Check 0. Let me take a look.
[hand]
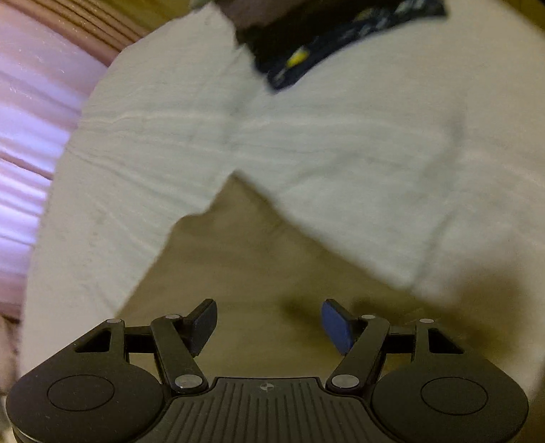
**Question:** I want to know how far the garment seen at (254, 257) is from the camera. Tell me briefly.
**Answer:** The depth is 247 mm.

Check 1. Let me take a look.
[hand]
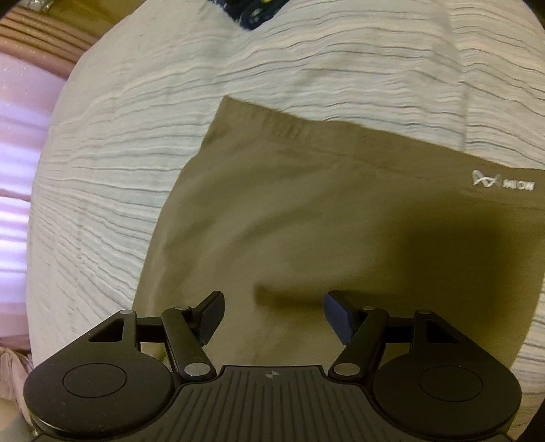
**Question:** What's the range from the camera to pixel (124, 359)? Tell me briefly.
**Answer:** It's 55 mm away.

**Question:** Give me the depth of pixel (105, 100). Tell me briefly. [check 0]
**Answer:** 664 mm, roughly.

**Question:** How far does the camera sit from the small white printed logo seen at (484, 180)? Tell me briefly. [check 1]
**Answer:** Maybe 127 mm.

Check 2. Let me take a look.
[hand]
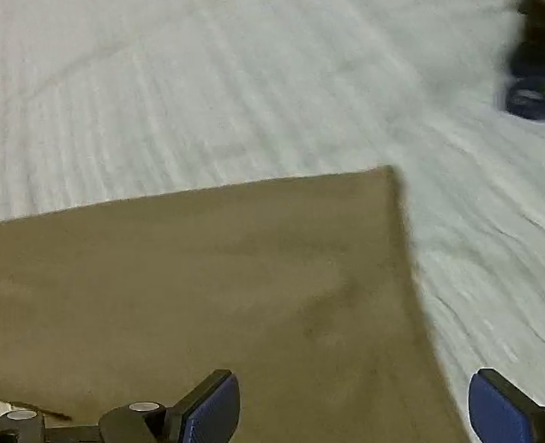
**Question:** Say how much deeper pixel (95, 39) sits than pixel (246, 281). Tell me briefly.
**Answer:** 244 mm.

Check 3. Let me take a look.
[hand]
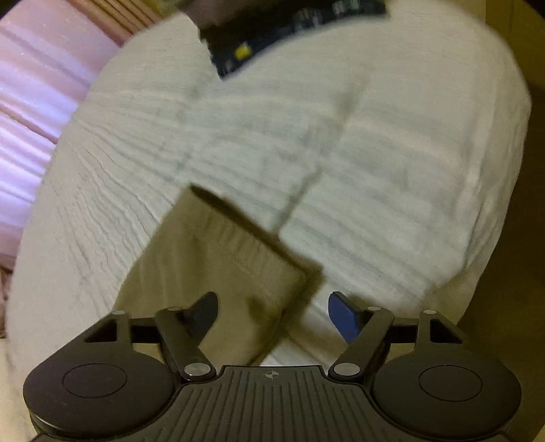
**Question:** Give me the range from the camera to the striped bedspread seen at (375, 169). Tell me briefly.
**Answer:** I'd estimate 200 mm.

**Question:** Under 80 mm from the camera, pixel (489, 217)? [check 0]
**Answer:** no

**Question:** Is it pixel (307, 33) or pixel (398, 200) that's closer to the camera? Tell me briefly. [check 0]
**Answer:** It looks like pixel (398, 200) is nearer.

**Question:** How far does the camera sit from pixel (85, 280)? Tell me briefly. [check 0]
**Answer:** I'd say 425 mm.

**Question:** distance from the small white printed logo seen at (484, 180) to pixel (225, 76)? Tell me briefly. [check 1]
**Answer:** Best guess: 278 mm.

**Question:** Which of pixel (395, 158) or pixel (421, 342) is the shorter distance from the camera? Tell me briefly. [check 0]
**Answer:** Pretty sure it's pixel (421, 342).

